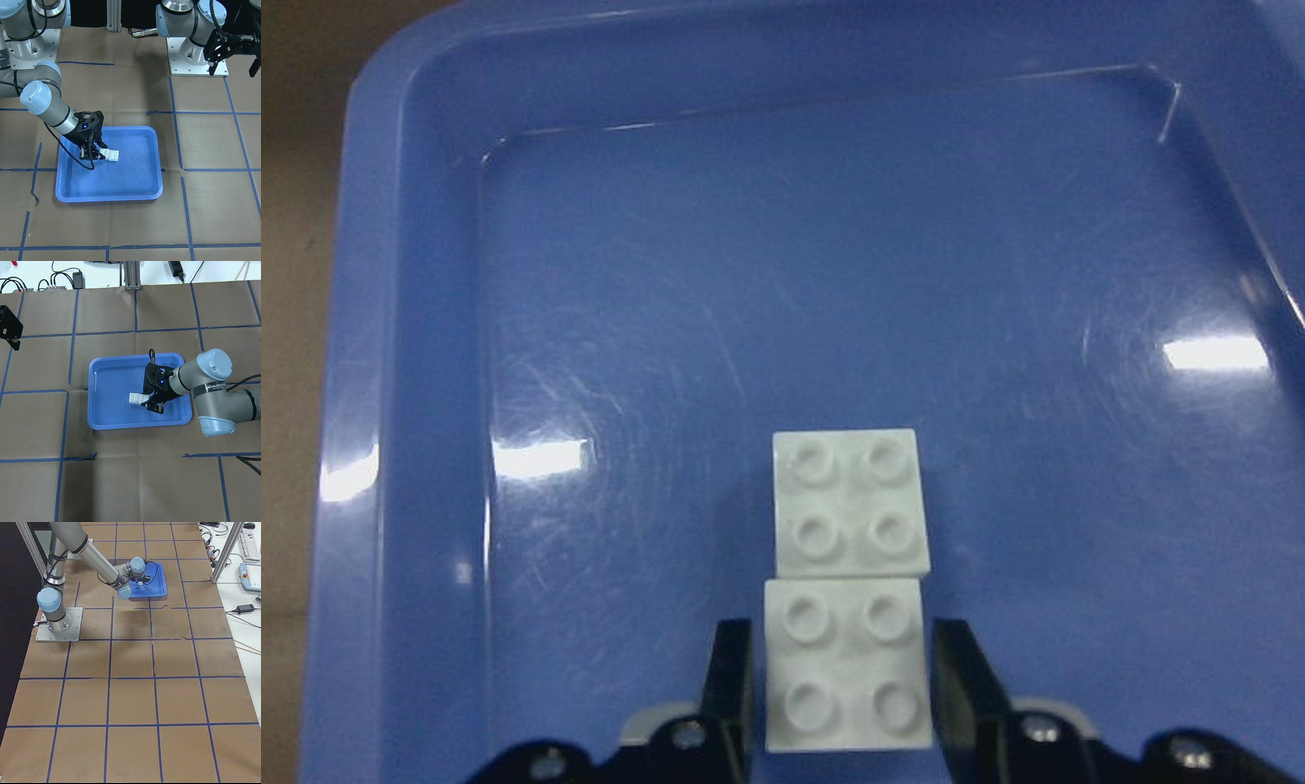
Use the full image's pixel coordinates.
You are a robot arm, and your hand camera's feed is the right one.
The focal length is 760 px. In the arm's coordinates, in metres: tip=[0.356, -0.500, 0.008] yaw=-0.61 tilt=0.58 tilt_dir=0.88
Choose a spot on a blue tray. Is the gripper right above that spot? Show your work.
Blue tray: pixel (408, 409)
Where the gripper would land: (842, 665)
Error right in the image ≈ -0.095 m
Error up in the image ≈ 0.053 m
Image right, in the arm's axes = (cos(yaw), sin(yaw)) = (cos(-0.61), sin(-0.61)) = (0.820, -0.573)
Image up, in the arm's axes = (-sin(yaw), cos(yaw)) = (0.573, 0.820)
Move = error right * image right + error up * image up = -0.095 * (0.820, -0.573) + 0.053 * (0.573, 0.820) = (-0.048, 0.098) m
Target = tip + move = (0.356, -0.500) + (-0.048, 0.098) = (0.308, -0.402) m
Distance to move = sqrt((-0.048)^2 + 0.098^2) = 0.109 m
Lined up (within 0.02 m)? 0.109 >= 0.02, so no
